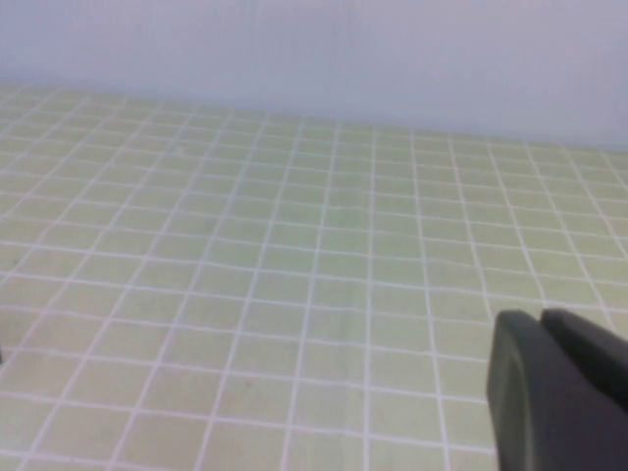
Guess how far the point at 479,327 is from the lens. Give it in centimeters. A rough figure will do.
44
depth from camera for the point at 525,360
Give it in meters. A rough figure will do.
0.09
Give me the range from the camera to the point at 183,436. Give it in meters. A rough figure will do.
0.36
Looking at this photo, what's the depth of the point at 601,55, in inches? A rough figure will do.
27
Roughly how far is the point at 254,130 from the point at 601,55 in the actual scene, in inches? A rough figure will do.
16
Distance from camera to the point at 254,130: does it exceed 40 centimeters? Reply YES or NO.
YES.
